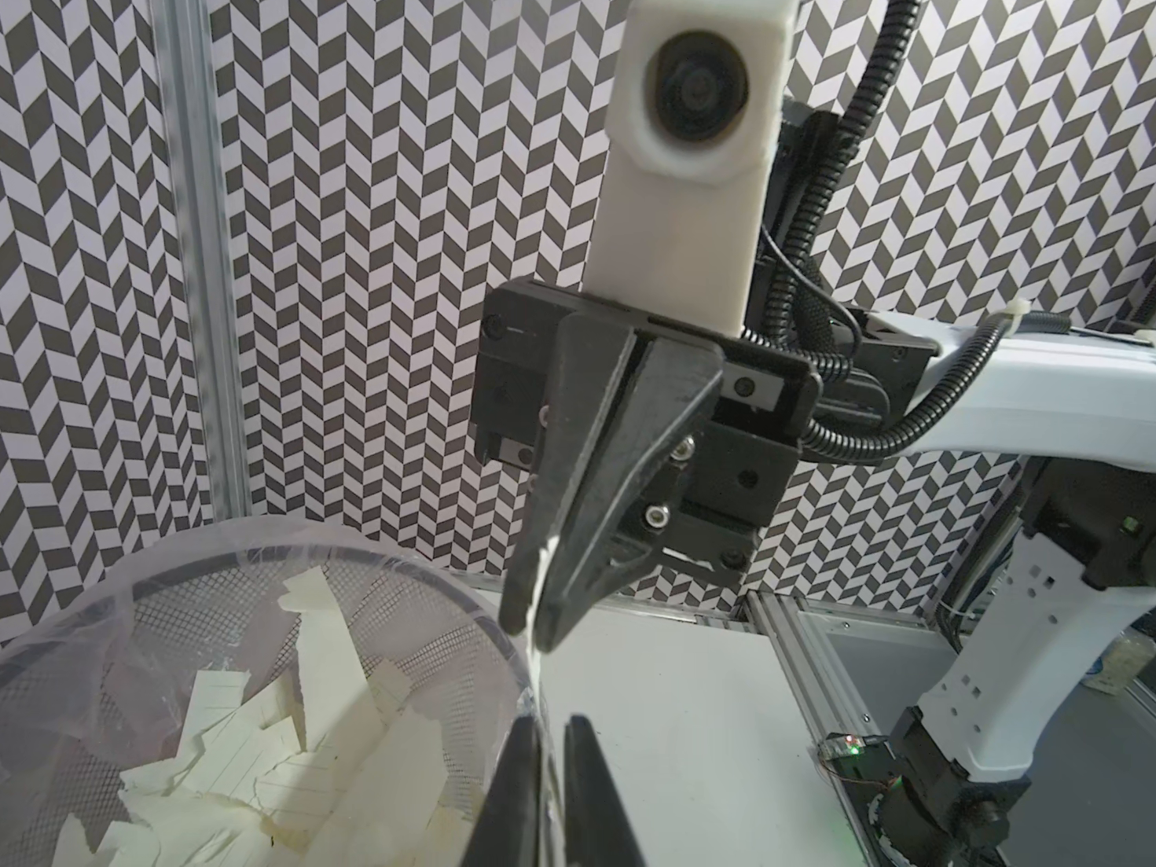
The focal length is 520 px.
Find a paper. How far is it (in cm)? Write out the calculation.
Pixel: (385, 810)
Opposite edges: (352, 782), (425, 829)
Size in pixels = √((425 - 352)² + (829 - 782)²) = 87 px
Actual size ≈ 4.7 cm
Distance from the camera = focal length · actual size / size in pixels = 520 · 4.7 / 87 = 28.1 cm
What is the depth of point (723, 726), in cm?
58.0
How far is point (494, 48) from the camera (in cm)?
47.3
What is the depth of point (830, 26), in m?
0.46
